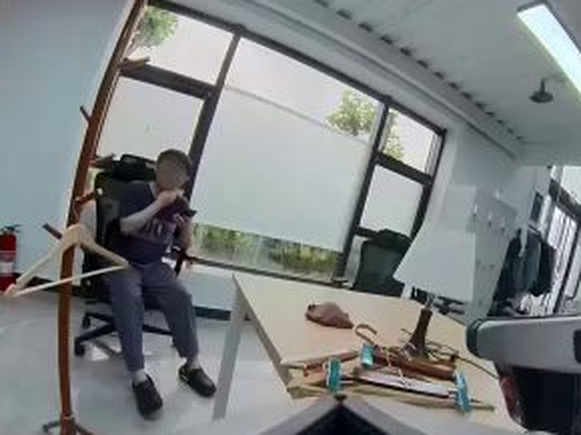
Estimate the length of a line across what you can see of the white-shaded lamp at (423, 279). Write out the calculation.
Actual size ~ 16.0 cm
Edges: (400, 266), (455, 299)
Size in pixels = sqrt((455 - 400)**2 + (299 - 266)**2) = 64 px
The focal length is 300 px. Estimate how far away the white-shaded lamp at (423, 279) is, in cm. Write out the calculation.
Distance from the camera = focal length * actual size / size in pixels = 300 * 16.0 / 64 = 75.0 cm
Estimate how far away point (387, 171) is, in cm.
333.5
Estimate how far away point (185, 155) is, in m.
1.622
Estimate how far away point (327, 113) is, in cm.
291.5
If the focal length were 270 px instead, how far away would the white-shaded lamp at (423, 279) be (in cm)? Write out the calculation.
Distance from the camera = focal length * actual size / size in pixels = 270 * 16.0 / 64 = 67.5 cm
